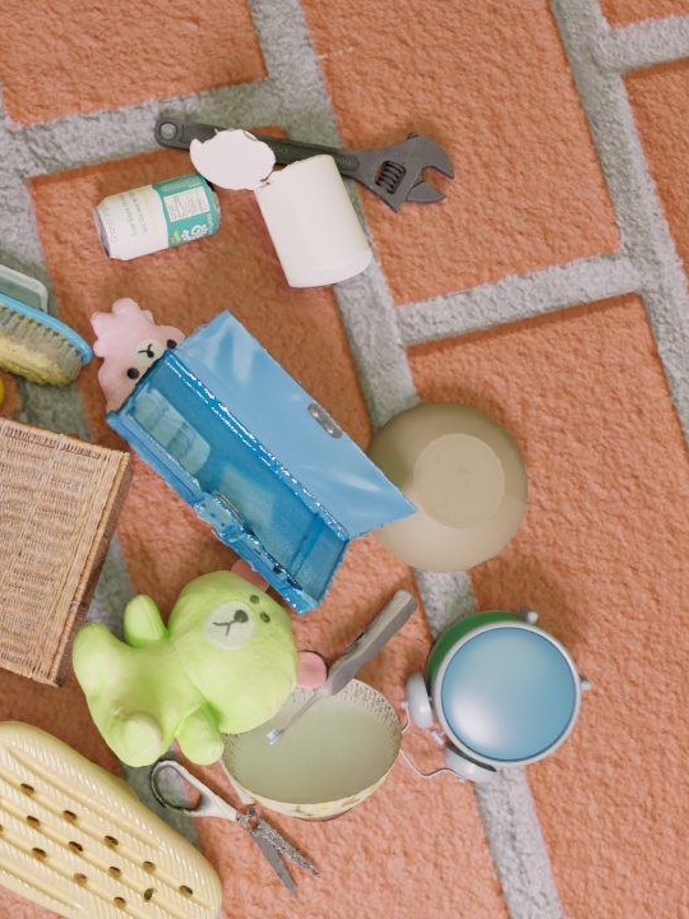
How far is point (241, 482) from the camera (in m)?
0.88
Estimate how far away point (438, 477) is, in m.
0.99
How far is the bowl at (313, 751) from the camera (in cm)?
94.3
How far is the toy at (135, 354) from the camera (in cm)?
98.2
